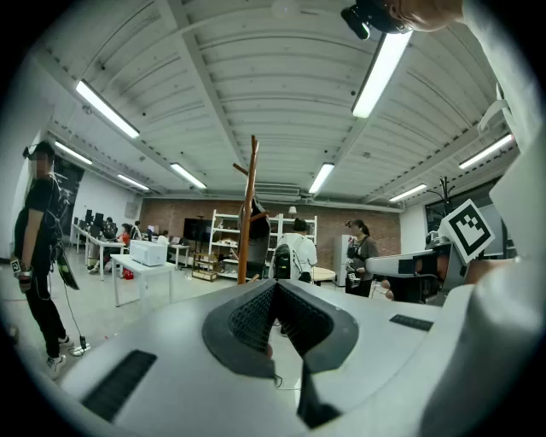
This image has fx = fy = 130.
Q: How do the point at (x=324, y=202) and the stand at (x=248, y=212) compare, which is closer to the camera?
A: The stand at (x=248, y=212)
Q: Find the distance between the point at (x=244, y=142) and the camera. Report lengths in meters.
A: 2.031 meters
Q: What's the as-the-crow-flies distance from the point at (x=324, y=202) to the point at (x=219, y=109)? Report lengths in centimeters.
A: 355.2 centimeters
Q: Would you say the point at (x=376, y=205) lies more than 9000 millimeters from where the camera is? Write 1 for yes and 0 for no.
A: 0
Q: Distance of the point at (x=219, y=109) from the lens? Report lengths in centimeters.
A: 129.4 centimeters
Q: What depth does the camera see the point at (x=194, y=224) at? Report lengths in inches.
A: 152.0 inches
